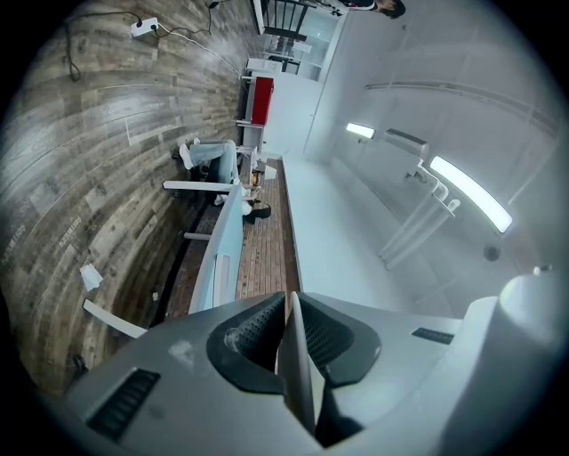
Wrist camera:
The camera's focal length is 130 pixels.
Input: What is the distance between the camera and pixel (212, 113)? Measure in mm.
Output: 1491mm.
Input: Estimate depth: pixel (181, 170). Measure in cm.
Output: 116.4cm.
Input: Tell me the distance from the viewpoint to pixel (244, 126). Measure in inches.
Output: 124.3in.
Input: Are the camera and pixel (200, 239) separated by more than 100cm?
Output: Yes.
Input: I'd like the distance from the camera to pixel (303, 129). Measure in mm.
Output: 3381mm.
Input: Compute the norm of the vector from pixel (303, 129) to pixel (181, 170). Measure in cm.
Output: 352.0cm.
